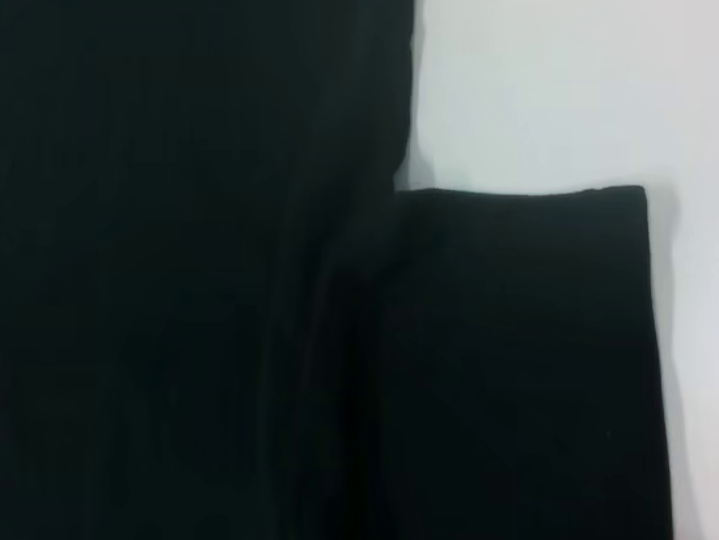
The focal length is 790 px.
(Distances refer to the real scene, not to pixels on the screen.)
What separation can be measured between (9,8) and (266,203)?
18.8 cm

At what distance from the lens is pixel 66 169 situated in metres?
0.323

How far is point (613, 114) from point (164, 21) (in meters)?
0.186

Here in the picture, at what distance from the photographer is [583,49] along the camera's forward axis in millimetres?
246

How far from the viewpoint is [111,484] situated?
267mm

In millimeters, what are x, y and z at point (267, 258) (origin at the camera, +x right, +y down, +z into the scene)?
(-31, -4, 268)

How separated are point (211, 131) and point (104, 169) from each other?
50mm

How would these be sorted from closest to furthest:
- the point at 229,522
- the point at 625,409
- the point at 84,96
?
the point at 625,409, the point at 229,522, the point at 84,96

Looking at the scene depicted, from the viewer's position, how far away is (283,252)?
0.265m

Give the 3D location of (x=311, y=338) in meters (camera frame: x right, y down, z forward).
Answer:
(-0.015, 0.022, 0.250)

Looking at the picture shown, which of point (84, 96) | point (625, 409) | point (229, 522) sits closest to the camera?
point (625, 409)

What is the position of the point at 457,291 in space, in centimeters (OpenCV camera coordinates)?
(2.9, 0.6, 23.6)

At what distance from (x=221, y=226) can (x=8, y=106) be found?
0.448 feet

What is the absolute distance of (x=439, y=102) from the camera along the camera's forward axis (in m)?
0.261

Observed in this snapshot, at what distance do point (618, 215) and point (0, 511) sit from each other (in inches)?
9.13

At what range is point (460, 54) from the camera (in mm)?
264

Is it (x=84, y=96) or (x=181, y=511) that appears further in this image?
(x=84, y=96)

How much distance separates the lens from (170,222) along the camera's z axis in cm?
29.2

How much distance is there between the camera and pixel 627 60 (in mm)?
239

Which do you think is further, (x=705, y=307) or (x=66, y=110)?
(x=66, y=110)

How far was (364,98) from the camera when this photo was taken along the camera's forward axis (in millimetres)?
273

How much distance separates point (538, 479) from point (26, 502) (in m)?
0.180
